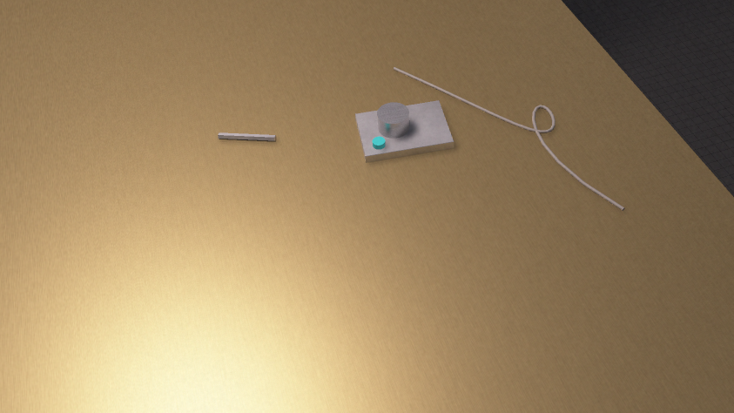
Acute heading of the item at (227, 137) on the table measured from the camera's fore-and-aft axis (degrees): 78
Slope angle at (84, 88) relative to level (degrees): 0
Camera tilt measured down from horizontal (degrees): 48
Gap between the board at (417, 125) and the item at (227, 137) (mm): 103
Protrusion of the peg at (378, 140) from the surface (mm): 7
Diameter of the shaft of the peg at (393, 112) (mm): 39
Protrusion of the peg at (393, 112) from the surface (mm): 24
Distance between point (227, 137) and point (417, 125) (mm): 240
